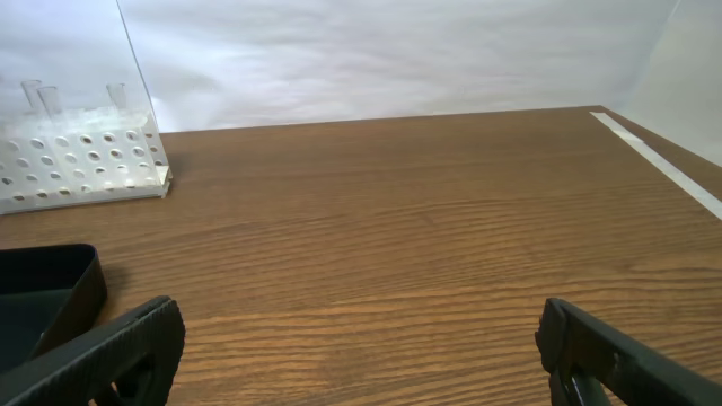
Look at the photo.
Operator: What horizontal direction in the frame should the rack @ <79, 164> be shifted so that it lines up with the gripper?
Robot: right
Operator: Right or left — which way should the gripper go to back away from the tray @ <45, 288>?
Robot: right
Operator: The rack @ <79, 164> is the goal: which vertical direction on screen gets the tray @ <45, 288> there?
Robot: up
